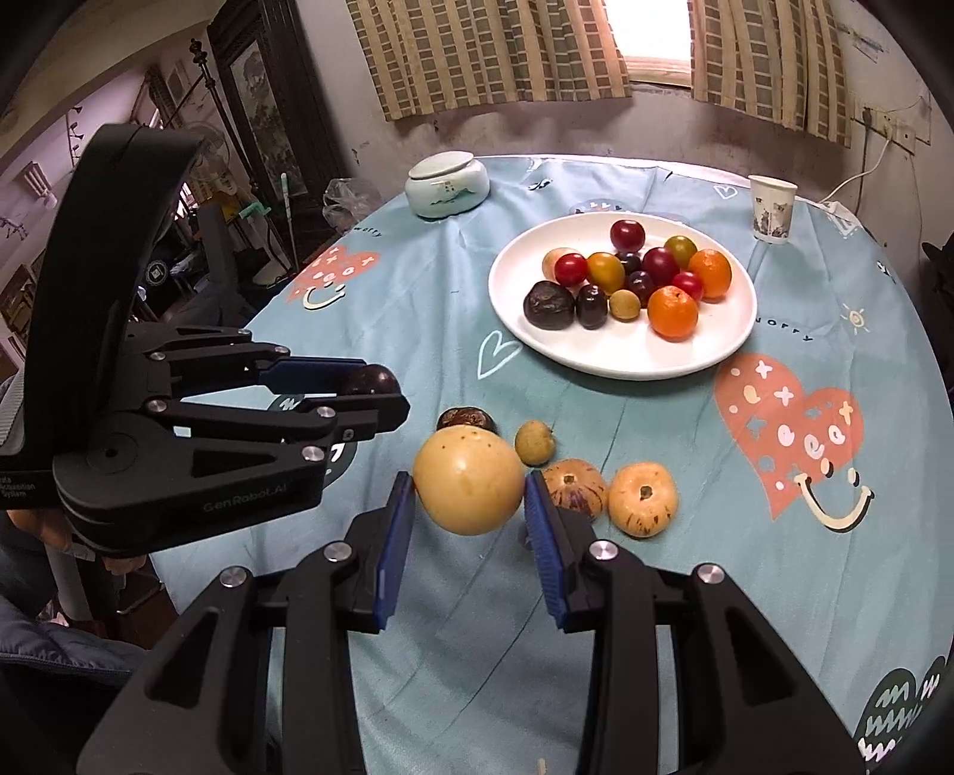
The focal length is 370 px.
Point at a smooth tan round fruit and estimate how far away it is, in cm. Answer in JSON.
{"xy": [468, 474], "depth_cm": 10.6}
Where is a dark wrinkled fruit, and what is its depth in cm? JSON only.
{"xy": [548, 305], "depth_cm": 29.7}
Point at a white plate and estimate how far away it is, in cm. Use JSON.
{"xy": [620, 351], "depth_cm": 27.8}
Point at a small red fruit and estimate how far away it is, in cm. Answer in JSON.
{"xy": [571, 267], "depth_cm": 29.6}
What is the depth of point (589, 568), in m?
0.071
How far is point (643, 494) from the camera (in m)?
0.187
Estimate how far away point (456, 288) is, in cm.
37.8
